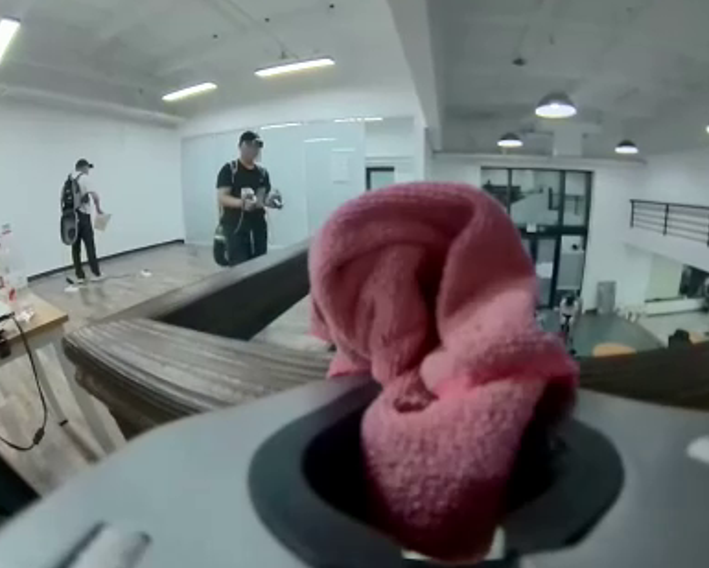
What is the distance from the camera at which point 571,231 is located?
6.35 metres

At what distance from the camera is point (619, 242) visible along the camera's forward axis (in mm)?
5632

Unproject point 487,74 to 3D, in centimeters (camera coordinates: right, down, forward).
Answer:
(232.9, -386.6, 377.7)

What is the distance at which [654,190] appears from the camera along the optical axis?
13.509 feet

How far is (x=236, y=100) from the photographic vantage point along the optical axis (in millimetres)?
4744

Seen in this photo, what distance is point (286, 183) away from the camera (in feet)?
15.82

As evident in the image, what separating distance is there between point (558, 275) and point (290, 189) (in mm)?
7712

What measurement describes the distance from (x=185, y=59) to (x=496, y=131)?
23.482ft

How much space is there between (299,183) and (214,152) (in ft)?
6.92

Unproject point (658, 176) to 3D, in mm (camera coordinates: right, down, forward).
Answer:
(7435, -2376, 3889)

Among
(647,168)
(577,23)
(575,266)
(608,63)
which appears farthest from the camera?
(575,266)

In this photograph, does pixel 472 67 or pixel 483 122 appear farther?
pixel 483 122

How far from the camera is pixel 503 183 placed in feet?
21.42

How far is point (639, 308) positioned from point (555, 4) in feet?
28.67

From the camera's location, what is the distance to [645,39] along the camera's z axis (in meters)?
1.52

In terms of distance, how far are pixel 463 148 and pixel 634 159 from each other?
16.435 ft

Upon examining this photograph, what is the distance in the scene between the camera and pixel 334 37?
332.3 centimetres

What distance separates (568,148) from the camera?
13.616 ft

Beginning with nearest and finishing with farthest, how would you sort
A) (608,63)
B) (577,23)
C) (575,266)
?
(577,23), (608,63), (575,266)

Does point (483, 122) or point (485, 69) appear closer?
point (485, 69)

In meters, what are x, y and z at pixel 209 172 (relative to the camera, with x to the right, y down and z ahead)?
(-3.064, -2.136, 5.253)

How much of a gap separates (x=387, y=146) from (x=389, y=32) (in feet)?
10.73

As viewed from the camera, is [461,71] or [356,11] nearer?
[356,11]
